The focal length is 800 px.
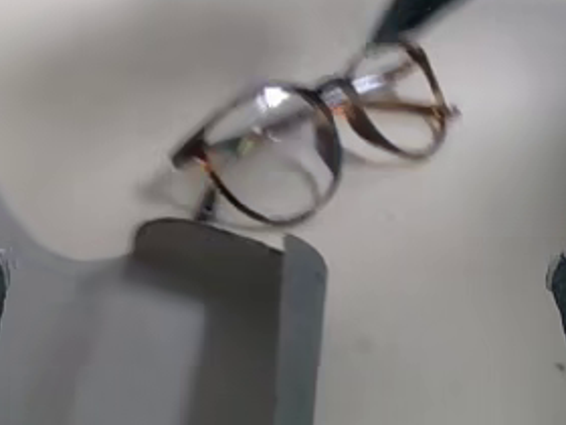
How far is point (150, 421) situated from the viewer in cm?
20.6

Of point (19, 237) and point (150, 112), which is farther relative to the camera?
point (150, 112)

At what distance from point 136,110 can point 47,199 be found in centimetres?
5.8

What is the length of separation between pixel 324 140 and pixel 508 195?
70 millimetres

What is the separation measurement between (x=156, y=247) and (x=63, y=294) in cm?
3.0

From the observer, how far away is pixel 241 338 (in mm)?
230

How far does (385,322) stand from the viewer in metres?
0.245

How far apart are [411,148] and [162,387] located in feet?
0.473

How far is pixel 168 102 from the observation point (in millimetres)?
301

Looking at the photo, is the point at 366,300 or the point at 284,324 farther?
the point at 366,300

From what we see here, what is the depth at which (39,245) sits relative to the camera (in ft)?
0.784

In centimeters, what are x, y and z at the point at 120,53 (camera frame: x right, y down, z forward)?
(-6.6, -6.4, 31.8)

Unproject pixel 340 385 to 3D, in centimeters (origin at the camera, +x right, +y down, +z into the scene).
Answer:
(1.6, 4.8, 22.5)

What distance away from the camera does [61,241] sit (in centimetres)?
24.2

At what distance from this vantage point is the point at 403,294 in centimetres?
25.5

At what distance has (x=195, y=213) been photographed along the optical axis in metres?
0.263

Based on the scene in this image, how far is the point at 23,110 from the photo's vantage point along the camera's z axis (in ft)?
0.925

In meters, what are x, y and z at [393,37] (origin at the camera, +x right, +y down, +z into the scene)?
(0.035, -0.056, 0.260)

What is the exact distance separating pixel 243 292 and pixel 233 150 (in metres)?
0.071

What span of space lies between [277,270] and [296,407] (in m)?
0.053
